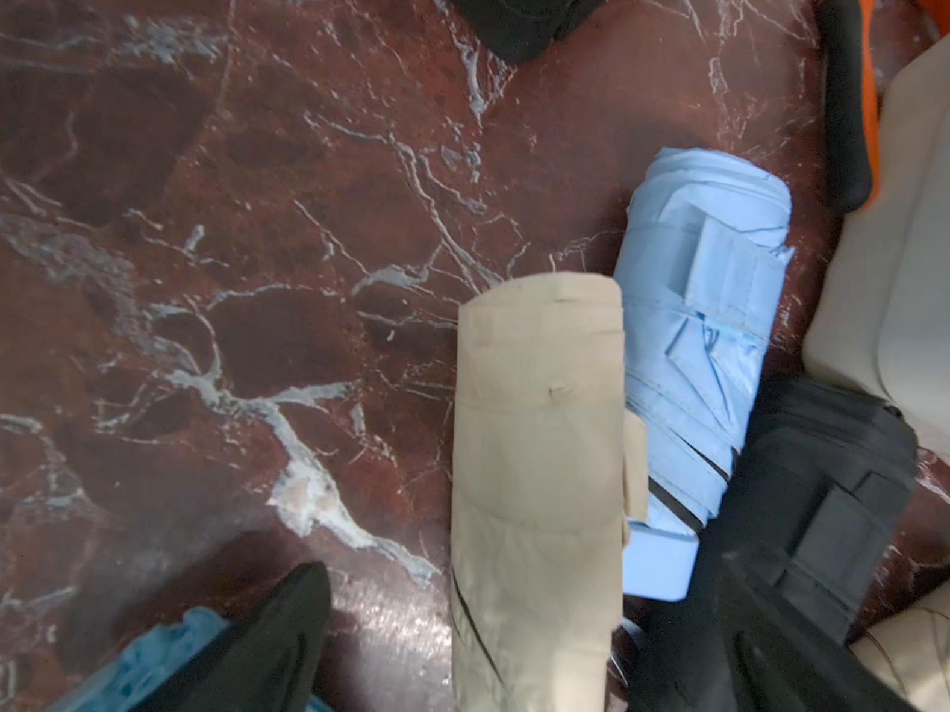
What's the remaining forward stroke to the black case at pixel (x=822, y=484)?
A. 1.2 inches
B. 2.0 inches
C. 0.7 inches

B. 2.0 inches

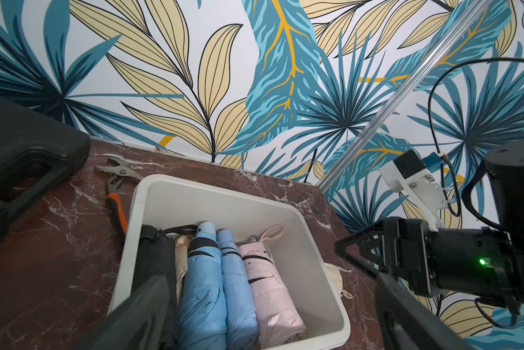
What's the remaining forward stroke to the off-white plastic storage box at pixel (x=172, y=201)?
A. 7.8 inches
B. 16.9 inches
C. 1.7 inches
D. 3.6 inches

A. 7.8 inches

